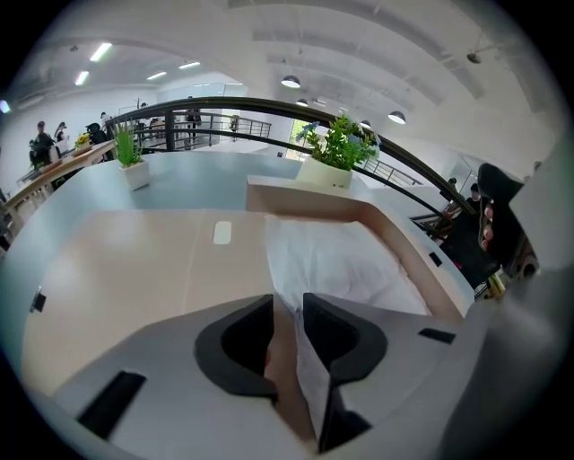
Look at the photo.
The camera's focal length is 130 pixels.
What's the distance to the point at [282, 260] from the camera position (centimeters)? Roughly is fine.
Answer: 14cm.
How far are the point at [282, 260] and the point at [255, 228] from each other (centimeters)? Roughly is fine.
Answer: 6cm.
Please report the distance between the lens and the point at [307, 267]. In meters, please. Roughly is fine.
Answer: 0.14m.
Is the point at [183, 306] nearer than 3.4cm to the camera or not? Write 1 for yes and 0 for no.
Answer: 0
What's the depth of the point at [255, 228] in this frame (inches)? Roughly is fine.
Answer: 7in.
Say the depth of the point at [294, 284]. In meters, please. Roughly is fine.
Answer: 0.12m.
